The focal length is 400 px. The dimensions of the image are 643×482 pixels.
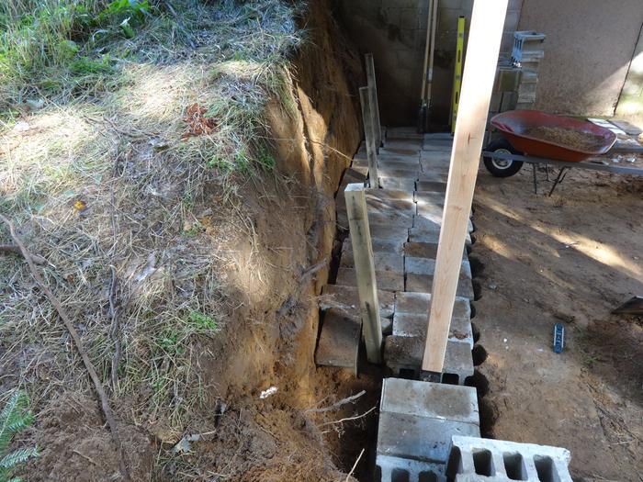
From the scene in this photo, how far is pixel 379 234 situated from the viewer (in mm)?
4383

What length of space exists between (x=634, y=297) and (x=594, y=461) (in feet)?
5.23

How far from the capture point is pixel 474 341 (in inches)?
130

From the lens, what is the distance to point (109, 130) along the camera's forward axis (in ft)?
9.15

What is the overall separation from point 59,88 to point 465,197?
10.3 feet

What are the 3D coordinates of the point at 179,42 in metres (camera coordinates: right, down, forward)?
(-1.34, -1.87, 3.79)

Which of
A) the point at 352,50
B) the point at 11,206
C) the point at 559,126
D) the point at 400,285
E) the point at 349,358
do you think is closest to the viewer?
the point at 11,206

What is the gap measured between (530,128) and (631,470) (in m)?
4.34

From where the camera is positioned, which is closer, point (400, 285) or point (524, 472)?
point (524, 472)

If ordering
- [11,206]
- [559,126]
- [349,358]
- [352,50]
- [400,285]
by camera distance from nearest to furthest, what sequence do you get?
[11,206] < [349,358] < [400,285] < [559,126] < [352,50]

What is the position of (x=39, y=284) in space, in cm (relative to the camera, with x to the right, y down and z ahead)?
(-140, 21, 199)

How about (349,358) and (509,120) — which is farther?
(509,120)

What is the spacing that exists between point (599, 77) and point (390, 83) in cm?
378

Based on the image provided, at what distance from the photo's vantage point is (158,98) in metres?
3.02

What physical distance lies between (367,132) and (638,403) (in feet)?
11.5

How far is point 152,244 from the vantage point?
7.33 ft

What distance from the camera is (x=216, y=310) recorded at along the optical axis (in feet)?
6.82

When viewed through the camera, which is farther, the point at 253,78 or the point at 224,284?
the point at 253,78

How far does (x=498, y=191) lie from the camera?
5.51 m

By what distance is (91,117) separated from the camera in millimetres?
2908

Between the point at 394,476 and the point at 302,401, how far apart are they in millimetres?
696

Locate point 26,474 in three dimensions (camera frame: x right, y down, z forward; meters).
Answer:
(-1.03, 0.81, 1.41)

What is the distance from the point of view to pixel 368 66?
18.1 feet
